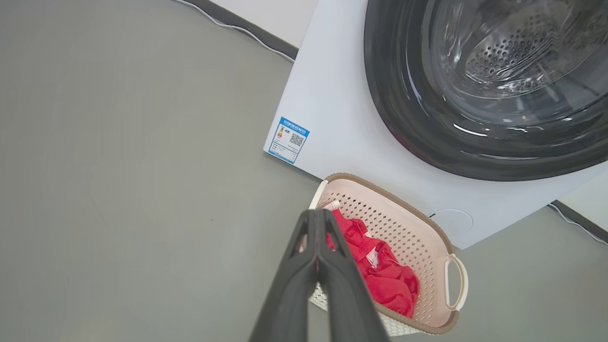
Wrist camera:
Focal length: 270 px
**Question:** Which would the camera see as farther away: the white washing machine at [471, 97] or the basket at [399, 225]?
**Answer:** The basket.

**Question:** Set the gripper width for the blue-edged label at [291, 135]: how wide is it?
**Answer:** 2.5 inches.

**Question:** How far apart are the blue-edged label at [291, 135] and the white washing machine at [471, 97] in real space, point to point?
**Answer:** 13.5 inches.

